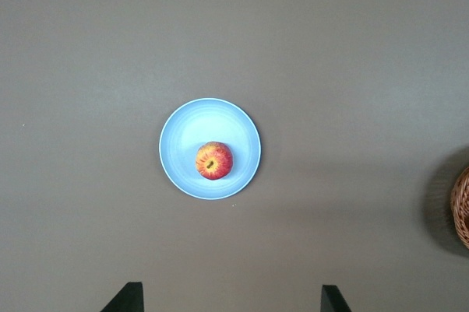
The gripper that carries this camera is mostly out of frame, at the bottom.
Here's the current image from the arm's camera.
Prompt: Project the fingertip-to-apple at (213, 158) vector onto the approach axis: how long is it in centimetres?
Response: Roughly 40.1 cm ahead of the tips.

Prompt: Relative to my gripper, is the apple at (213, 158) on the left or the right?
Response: Looks like left.

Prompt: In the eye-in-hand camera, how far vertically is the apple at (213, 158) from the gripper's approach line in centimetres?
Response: Shift 8.3 cm up to line up.

